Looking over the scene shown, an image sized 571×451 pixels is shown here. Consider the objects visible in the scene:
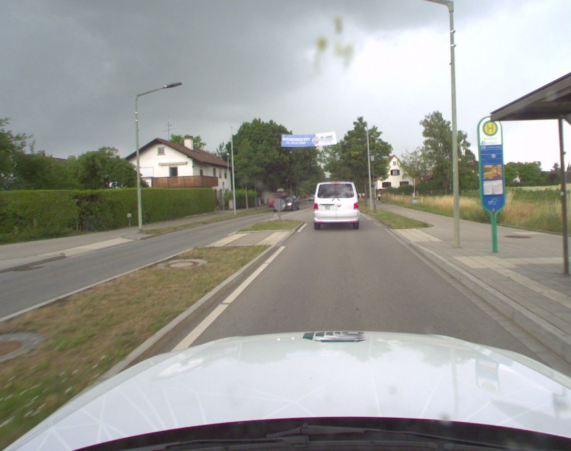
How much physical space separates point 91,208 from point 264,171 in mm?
18344

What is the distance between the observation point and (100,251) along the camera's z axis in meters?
13.0

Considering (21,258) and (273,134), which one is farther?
(273,134)

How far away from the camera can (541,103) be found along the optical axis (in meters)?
4.22

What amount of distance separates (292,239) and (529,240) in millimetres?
6975

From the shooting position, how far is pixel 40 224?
17201mm

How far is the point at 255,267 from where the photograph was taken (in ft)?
26.3

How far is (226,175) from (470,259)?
49.8 meters

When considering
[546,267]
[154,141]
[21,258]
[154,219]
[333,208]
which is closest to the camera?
[546,267]

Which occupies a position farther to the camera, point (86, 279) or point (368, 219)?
point (368, 219)

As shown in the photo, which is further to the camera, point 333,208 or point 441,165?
point 441,165

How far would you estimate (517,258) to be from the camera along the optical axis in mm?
6959

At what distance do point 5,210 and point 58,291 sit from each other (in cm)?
1262

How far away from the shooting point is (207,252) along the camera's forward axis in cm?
1015

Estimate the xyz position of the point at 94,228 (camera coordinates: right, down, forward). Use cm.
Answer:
(-874, 4, 1875)

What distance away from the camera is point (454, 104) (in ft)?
27.7

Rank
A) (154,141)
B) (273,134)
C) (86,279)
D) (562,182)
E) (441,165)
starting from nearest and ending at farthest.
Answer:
(562,182), (86,279), (154,141), (273,134), (441,165)

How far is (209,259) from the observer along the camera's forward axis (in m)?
9.15

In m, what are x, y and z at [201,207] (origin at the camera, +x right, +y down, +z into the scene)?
(-6.59, -1.55, 31.34)

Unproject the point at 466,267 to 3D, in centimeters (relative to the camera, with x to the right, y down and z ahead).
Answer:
(317, 72, 629)

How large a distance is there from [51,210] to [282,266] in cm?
1352

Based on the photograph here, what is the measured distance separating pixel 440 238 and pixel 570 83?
8.07m

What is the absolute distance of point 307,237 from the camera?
13.1m
